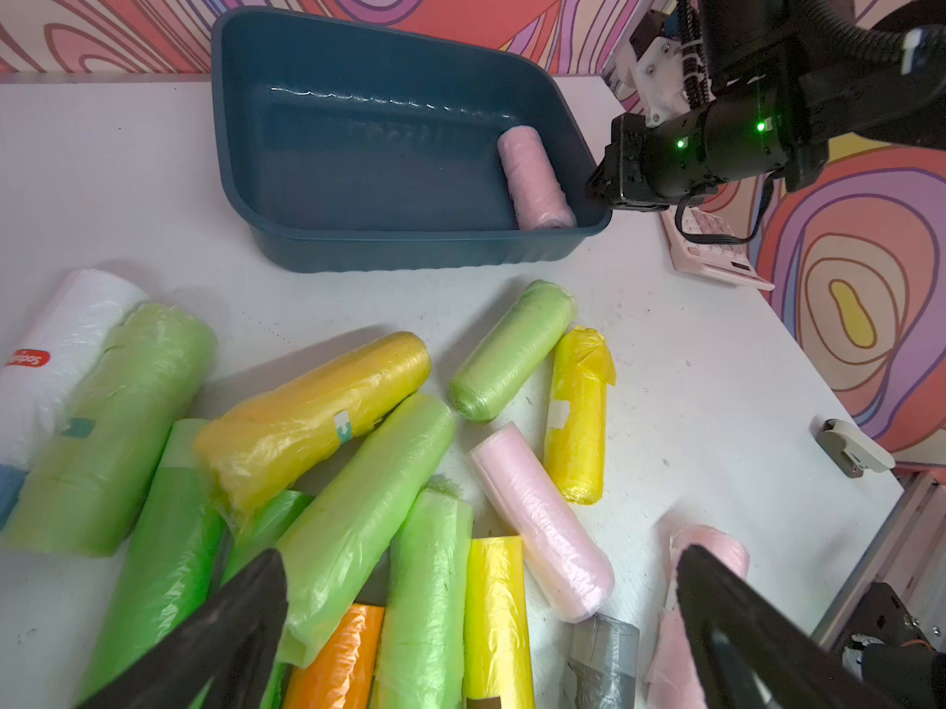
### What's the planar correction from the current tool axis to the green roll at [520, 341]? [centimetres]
Right 3.7 centimetres and down 6.0 centimetres

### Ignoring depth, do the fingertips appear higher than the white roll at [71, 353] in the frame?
No

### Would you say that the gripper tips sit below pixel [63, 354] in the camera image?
Yes

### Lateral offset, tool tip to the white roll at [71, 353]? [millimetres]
Left 240 millimetres

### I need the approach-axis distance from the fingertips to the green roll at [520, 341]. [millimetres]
Around 244 millimetres

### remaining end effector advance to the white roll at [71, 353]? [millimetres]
Around 146 millimetres

